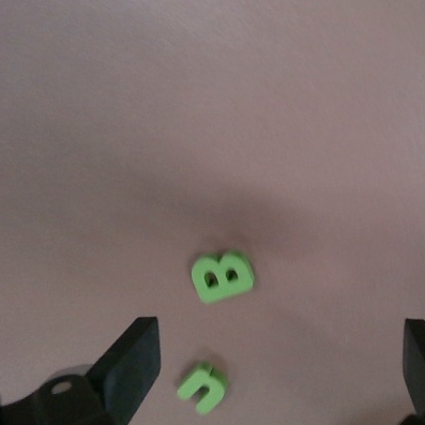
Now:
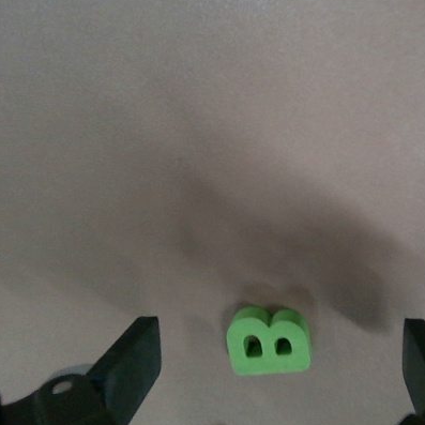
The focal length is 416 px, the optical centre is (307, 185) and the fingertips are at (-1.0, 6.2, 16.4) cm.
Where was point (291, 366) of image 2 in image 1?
[239, 288]
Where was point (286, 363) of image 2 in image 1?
[236, 286]
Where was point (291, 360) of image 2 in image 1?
[239, 284]
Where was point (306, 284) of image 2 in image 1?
[242, 232]
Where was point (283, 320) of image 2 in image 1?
[229, 256]
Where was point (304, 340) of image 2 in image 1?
[246, 268]
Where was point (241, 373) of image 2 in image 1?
[206, 300]
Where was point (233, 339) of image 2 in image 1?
[197, 277]
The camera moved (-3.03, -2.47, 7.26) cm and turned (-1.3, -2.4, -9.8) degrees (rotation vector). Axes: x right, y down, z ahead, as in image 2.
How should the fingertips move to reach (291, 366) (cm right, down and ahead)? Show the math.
In image 1: (239, 288)
Lens distortion: small
Corrected for the turn = (239, 288) rotated by (1.3, 2.4, 9.8) degrees = (241, 266)
Shift in y = 266 - 366 = -100 px
Pixels from centre = 266 - 185 = 81 px
Depth = (focal length · move down - pixels from centre · move ahead) / shift = (416 · (-2.47) - 81 · 7.26) / (-100) = (-1027.52 - 588.06) / (-100) = -1615.58 / (-100) = 16.2 cm
Right of the camera = (x - centre x) · depth / focal length = (291 - 307) · 16.2 / 416 = -0.6 cm
Down from the camera = (y - centre y) · depth / focal length = (366 - 185) · 16.2 / 416 = 7.0 cm
From the fingertips = (right, down, depth) - fingertips = (-0.6, 7.0, 16.2) - (-1.0, 6.2, 16.4) = (0.4, 0.8, -0.2) cm
Between the fingers? yes
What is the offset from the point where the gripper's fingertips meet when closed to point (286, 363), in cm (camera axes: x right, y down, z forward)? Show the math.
In image 1: (236, 286)
Lens distortion: small
Corrected for the turn = (236, 286) rotated by (1.3, 2.4, 9.8) degrees = (239, 264)
Shift in y = 264 - 363 = -99 px
Pixels from centre = 264 - 185 = 79 px
Depth = (focal length · move down - pixels from centre · move ahead) / shift = (416 · (-2.47) - 79 · 7.26) / (-99) = (-1027.52 - 573.54) / (-99) = -1601.06 / (-99) = 16.2 cm
Right of the camera = (x - centre x) · depth / focal length = (286 - 307) · 16.2 / 416 = -0.8 cm
Down from the camera = (y - centre y) · depth / focal length = (363 - 185) · 16.2 / 416 = 6.9 cm
From the fingertips = (right, down, depth) - fingertips = (-0.8, 6.9, 16.2) - (-1.0, 6.2, 16.4) = (0.2, 0.7, -0.2) cm
Between the fingers? yes
